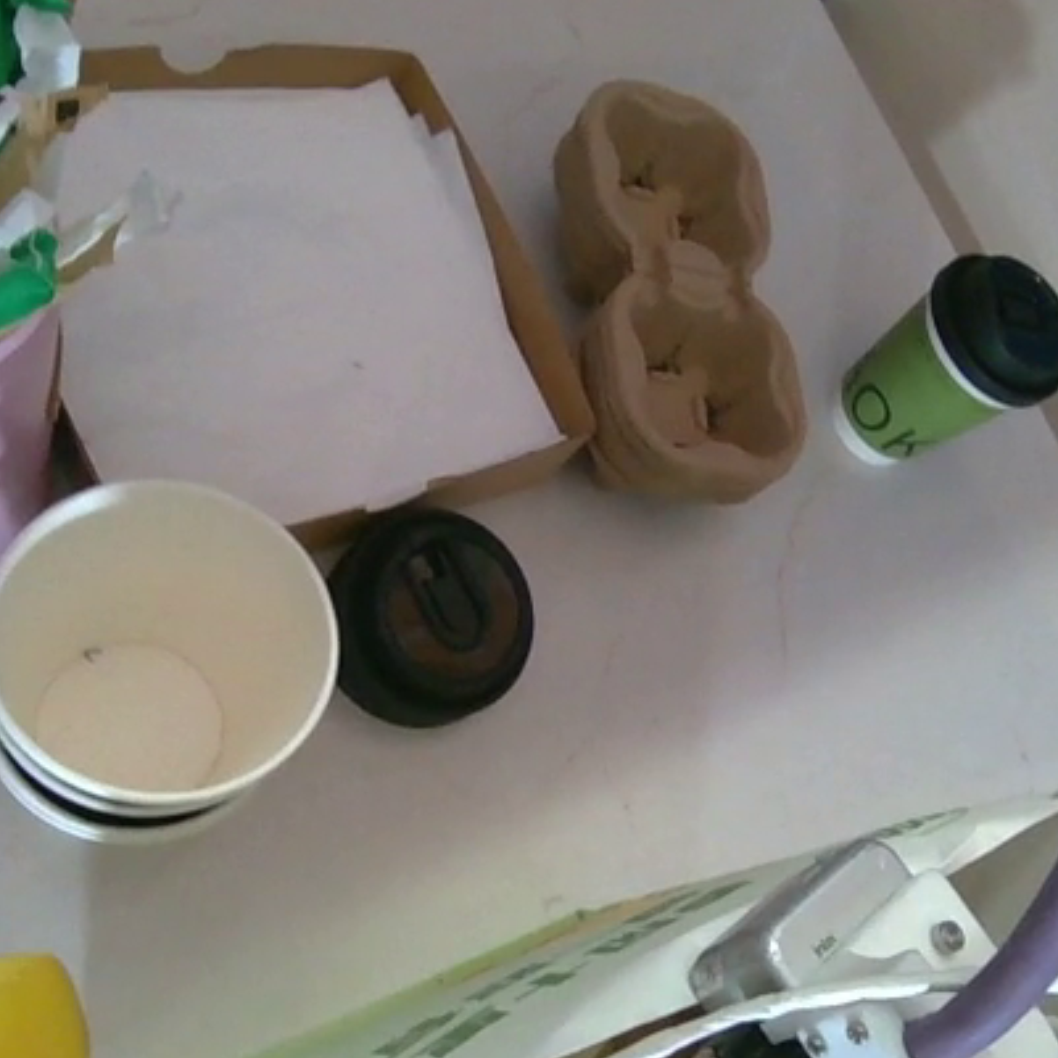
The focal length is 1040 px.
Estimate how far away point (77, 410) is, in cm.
39.9
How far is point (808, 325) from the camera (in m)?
0.645
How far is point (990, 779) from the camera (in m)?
0.594
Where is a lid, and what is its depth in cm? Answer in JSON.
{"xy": [1006, 328], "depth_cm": 52.8}
